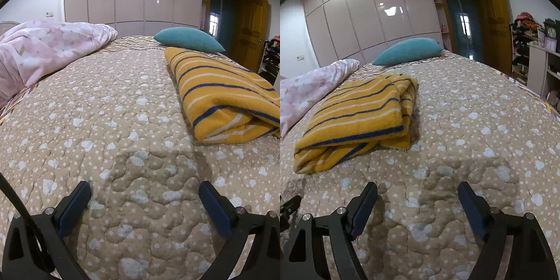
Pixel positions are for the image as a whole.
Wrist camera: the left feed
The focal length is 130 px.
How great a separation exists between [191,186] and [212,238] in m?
0.048

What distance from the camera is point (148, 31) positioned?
1482 millimetres

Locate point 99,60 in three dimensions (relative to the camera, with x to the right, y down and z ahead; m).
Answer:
(-0.144, -0.280, 0.388)

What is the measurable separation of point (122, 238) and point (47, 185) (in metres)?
0.085

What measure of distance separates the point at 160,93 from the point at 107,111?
0.295 feet

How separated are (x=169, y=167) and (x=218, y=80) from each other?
0.111 m

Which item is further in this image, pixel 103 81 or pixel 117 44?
pixel 117 44

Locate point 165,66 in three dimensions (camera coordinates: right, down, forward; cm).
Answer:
(6.5, -18.9, 29.8)

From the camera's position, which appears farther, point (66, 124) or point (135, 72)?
point (135, 72)

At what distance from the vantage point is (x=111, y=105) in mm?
182

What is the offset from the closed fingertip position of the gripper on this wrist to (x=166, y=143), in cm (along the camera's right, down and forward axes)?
(2.2, -3.6, 0.2)

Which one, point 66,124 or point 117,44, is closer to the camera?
point 66,124

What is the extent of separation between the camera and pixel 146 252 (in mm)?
66

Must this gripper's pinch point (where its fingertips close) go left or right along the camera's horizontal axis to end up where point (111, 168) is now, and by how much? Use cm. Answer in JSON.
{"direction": "left", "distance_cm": 3.1}

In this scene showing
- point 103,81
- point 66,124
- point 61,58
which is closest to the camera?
point 66,124

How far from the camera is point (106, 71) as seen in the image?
0.289 meters

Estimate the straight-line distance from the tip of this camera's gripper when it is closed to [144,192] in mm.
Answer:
30

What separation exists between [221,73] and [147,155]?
13.6 cm

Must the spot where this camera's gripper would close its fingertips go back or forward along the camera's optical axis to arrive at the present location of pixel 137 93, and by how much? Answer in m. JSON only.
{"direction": "forward", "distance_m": 0.072}

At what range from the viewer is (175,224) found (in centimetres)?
7.9

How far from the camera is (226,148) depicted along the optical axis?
12.2 centimetres

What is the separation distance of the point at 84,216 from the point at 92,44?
74.6cm

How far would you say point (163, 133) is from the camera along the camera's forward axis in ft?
0.460

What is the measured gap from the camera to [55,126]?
15.8 centimetres

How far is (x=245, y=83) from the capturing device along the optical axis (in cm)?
11.9

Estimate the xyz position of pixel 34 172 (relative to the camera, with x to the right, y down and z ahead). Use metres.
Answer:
(-0.115, 0.034, 0.107)

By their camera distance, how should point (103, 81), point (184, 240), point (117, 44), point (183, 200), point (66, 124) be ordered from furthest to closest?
point (117, 44)
point (103, 81)
point (66, 124)
point (183, 200)
point (184, 240)
